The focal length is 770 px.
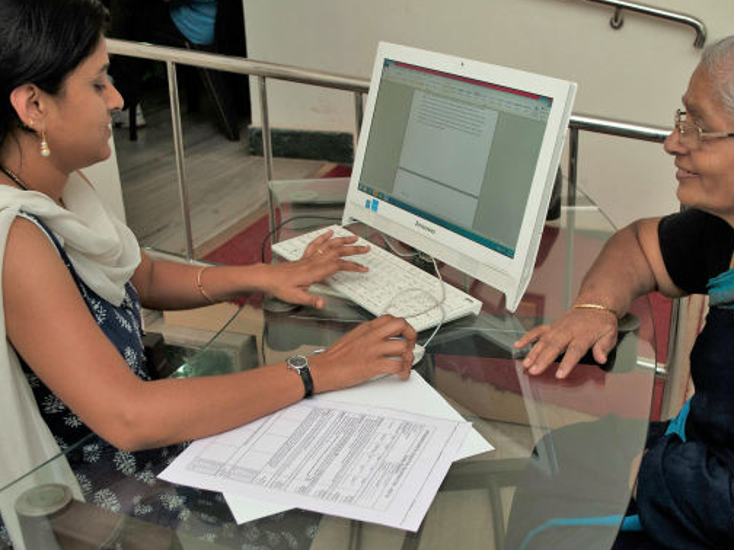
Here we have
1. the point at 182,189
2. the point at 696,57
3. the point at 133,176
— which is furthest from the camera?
the point at 133,176

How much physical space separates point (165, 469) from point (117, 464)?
0.11 metres

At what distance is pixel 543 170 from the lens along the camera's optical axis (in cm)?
126

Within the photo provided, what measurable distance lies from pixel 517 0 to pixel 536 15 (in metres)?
0.11

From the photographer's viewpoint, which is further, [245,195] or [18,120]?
[245,195]

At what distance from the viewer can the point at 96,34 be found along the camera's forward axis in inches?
46.9

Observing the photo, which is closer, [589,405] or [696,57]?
[589,405]

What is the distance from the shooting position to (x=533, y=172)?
128cm

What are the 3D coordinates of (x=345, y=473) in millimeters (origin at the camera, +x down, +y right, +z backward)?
(249, -26, -959)

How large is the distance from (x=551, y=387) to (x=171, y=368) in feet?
2.74

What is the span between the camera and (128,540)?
904mm

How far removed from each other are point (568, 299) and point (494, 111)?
1.37 feet

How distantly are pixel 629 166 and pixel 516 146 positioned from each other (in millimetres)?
2672

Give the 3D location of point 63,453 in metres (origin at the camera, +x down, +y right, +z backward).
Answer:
(0.25, -0.43, -1.11)

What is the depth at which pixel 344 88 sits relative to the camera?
2083 mm

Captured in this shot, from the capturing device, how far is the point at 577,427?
114 cm

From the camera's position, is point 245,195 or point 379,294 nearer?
point 379,294

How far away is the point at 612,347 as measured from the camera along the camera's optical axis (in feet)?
4.33

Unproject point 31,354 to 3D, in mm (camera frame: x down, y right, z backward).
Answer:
(109, -458, -1073)

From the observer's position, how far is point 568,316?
53.0 inches

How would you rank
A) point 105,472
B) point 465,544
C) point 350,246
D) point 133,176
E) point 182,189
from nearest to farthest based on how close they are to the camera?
1. point 465,544
2. point 105,472
3. point 350,246
4. point 182,189
5. point 133,176

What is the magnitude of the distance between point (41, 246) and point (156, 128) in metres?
4.17

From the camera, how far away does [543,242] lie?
5.90 ft
